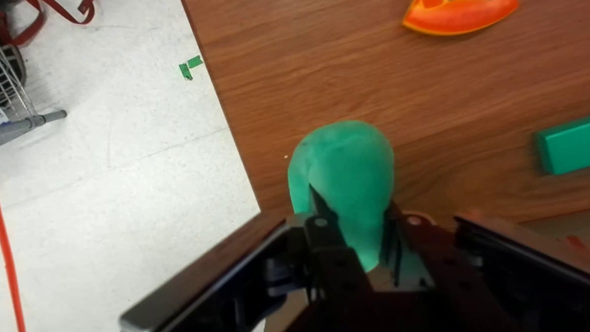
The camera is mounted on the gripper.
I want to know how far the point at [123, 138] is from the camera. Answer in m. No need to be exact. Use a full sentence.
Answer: The point at [123, 138] is at a depth of 1.11 m.
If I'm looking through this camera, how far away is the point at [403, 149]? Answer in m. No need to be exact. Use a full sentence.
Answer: Measured from the camera, the point at [403, 149] is 0.27 m away.
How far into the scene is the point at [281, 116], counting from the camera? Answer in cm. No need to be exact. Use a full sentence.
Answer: Seen from the camera, the point at [281, 116] lies at a depth of 28 cm.
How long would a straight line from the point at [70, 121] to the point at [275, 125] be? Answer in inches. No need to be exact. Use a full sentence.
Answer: The point at [70, 121] and the point at [275, 125] are 42 in apart.
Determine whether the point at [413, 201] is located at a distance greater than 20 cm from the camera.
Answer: Yes
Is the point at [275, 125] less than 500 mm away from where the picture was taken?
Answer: Yes
